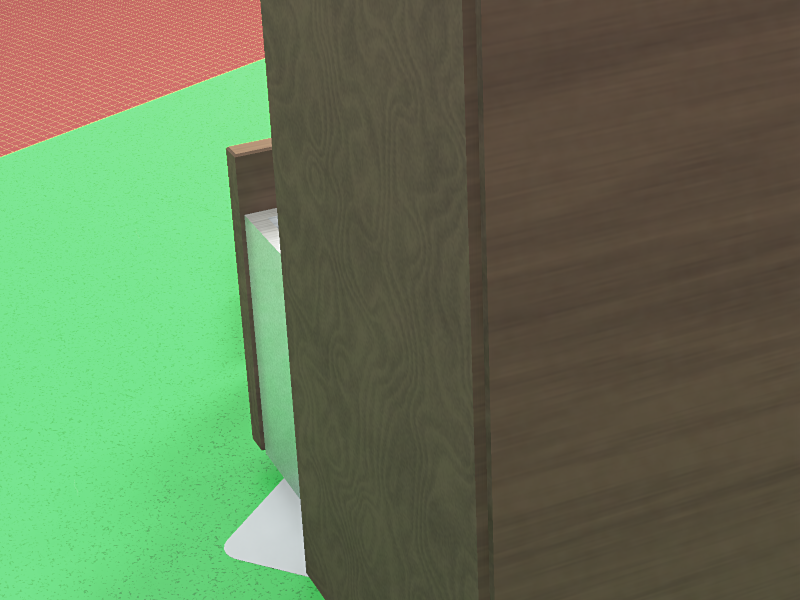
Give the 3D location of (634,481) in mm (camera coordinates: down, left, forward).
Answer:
(60, -78, 605)

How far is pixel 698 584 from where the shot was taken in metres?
0.64

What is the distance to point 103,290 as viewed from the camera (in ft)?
3.42

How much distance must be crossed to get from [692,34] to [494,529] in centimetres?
16.9

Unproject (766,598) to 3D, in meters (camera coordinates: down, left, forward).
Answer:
(0.107, -0.132, 0.655)

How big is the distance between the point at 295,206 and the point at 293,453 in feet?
0.55

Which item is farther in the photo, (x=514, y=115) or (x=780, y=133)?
(x=780, y=133)

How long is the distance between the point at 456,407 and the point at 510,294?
1.93 inches

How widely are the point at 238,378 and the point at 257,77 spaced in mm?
447

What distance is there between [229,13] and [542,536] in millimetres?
3041

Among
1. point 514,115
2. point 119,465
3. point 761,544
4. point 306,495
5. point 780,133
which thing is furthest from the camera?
point 119,465

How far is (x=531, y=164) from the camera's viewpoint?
536 millimetres

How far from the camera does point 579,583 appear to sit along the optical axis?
61.4 cm

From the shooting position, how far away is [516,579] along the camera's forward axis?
60.1cm

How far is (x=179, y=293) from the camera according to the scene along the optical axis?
1.03 meters

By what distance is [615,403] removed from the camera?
58.8 cm

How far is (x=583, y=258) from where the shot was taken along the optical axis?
55.9 cm

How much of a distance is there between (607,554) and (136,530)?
0.932 feet

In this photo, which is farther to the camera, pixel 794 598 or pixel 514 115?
pixel 794 598

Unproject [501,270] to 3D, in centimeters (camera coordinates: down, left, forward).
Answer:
(-0.9, -3.0, 54.8)

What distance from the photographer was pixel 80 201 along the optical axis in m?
1.16

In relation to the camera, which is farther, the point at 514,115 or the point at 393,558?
the point at 393,558

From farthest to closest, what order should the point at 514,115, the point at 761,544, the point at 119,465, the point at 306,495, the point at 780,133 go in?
the point at 119,465 > the point at 306,495 > the point at 761,544 > the point at 780,133 > the point at 514,115
